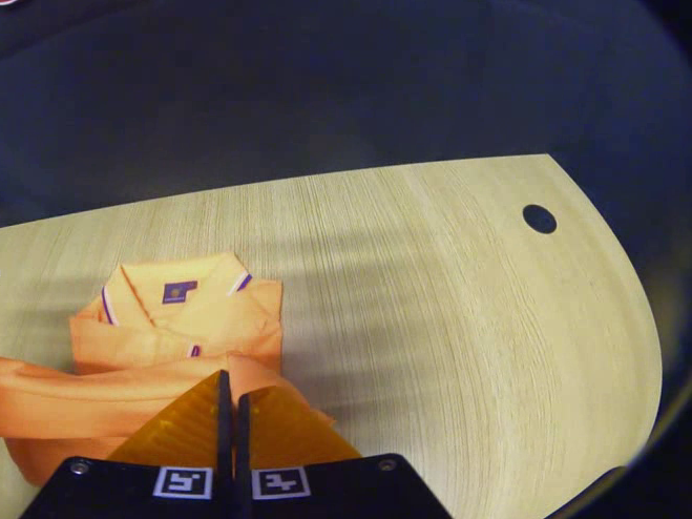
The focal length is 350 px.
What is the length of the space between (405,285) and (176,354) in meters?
0.242

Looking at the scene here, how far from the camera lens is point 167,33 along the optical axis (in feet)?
0.734

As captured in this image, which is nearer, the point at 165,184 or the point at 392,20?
the point at 392,20

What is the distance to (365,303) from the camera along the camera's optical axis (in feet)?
1.115

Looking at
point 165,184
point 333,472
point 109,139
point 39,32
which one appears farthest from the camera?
point 165,184

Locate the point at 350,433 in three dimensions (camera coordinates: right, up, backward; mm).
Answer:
(17, -165, -253)

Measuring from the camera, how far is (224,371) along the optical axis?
139mm

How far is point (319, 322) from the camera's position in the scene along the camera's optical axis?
324 millimetres

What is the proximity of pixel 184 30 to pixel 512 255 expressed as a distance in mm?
455

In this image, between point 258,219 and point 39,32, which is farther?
point 258,219

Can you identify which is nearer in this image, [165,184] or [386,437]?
[386,437]

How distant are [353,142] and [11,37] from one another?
18.11 inches

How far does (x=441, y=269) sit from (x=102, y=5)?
1.552 ft

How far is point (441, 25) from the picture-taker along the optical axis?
0.909 ft

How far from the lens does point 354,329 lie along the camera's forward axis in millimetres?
320

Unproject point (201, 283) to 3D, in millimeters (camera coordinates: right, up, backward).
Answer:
(-154, -31, -336)

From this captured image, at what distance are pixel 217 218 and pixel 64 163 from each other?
0.253m

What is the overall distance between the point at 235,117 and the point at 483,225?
345 mm

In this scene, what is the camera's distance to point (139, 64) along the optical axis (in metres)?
0.247

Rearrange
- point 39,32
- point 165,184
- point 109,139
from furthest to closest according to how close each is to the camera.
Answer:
point 165,184
point 109,139
point 39,32

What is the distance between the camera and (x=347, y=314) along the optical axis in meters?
0.331

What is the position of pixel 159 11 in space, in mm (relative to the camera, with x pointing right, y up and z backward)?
(-148, 268, -197)

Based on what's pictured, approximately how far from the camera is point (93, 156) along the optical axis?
1.113ft
